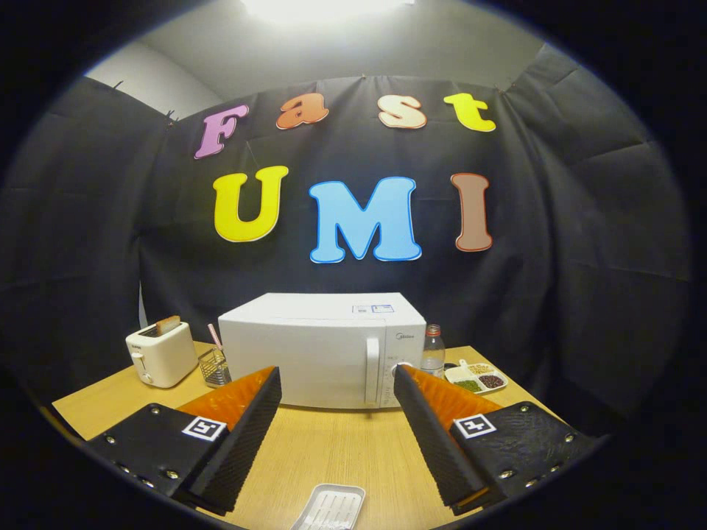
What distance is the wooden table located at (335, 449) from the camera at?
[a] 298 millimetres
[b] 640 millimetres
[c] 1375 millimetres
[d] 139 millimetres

[a] 298 millimetres

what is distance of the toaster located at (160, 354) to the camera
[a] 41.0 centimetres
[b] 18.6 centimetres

[a] 41.0 centimetres

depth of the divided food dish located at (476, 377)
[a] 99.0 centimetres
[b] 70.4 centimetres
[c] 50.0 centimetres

[c] 50.0 centimetres

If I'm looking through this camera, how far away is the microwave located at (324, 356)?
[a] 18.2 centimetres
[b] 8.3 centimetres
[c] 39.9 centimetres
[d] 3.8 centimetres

[c] 39.9 centimetres

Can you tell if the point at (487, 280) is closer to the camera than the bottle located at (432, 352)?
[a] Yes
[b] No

[b] No

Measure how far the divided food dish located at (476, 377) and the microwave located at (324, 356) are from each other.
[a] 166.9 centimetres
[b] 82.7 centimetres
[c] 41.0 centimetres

[c] 41.0 centimetres

